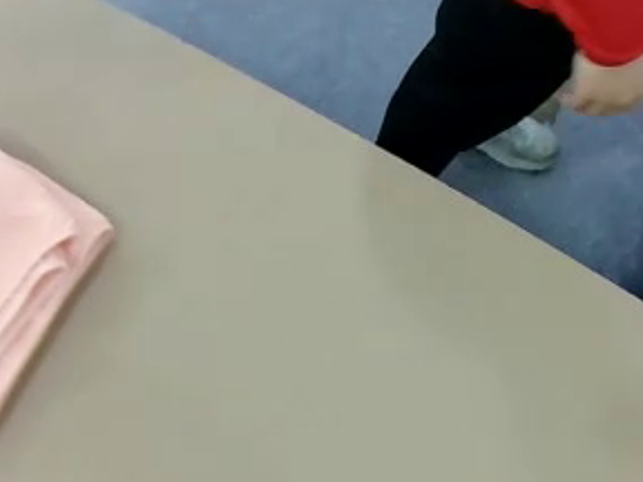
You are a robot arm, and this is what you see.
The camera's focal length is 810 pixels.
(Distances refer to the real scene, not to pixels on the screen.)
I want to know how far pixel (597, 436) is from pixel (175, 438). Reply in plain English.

approx 38 cm

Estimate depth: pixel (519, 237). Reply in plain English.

I'd estimate 75 cm.

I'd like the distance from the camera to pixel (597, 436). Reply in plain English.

Close to 68 cm.

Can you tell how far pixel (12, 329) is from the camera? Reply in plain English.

66 cm or so.

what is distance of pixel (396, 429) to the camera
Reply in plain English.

That's 68 cm.

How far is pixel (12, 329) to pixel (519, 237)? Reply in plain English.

Best guess: 47 cm.

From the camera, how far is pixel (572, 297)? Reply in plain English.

The camera is 73 cm from pixel (572, 297).

